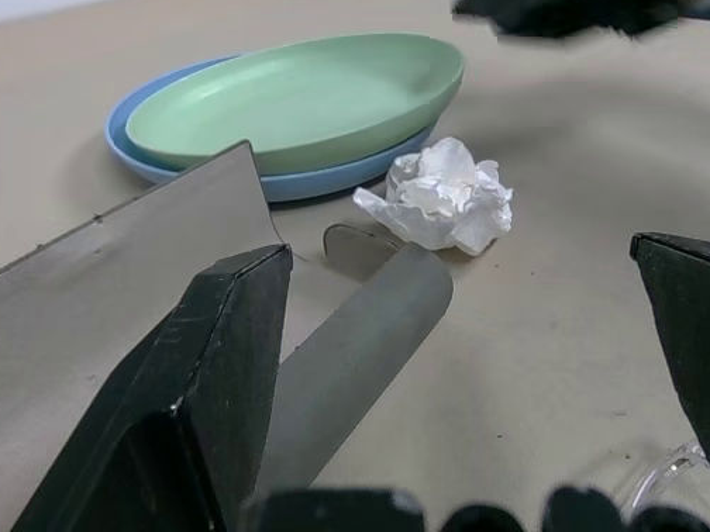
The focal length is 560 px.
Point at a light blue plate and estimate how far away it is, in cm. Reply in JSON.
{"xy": [337, 179], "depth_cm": 27.1}
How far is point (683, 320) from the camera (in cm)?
8.6
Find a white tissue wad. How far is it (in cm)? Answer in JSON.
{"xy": [445, 200], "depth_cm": 23.0}
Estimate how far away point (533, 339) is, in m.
0.202
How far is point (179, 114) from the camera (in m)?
0.356
